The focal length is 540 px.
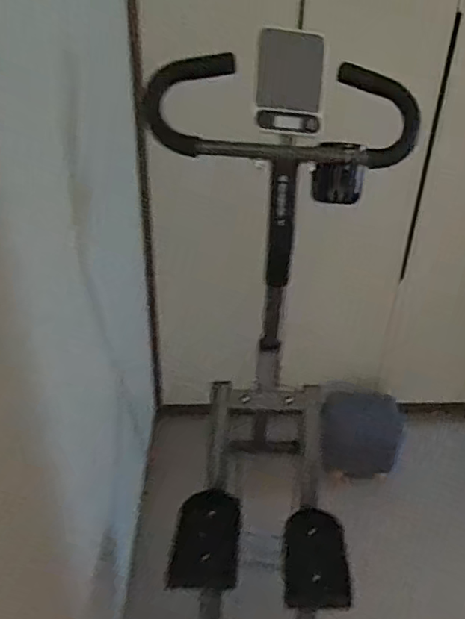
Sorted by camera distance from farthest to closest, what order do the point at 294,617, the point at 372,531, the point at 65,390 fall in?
the point at 372,531
the point at 294,617
the point at 65,390

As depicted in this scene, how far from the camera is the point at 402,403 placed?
1.950 metres

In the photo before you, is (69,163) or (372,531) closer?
(69,163)

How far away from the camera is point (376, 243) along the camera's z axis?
1764mm

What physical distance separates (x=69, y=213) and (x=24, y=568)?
0.558 metres

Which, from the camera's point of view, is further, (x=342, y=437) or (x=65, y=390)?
(x=342, y=437)

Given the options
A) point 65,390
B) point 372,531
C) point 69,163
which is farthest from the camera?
point 372,531

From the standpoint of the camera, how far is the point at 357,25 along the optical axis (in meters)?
1.484

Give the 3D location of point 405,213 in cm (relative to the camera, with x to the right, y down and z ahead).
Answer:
(56.7, -30.8, 170.7)

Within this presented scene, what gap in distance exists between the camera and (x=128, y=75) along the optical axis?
58.32 inches

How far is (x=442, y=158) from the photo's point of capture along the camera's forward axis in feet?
5.292

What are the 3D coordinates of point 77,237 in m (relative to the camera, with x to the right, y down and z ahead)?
(-0.245, -0.114, 0.946)

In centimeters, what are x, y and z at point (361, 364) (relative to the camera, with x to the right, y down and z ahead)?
(48.4, 20.5, 194.6)

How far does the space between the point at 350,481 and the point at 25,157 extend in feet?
5.132

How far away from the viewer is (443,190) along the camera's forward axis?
1.667 meters

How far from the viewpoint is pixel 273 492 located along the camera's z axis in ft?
4.233

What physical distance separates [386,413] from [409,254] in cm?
58.6

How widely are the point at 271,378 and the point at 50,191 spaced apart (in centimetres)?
69.5

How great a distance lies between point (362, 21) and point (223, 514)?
1.328m

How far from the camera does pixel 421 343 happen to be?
193.1 centimetres

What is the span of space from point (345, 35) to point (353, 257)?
652 millimetres

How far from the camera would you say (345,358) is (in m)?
1.936

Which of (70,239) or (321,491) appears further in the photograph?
(321,491)
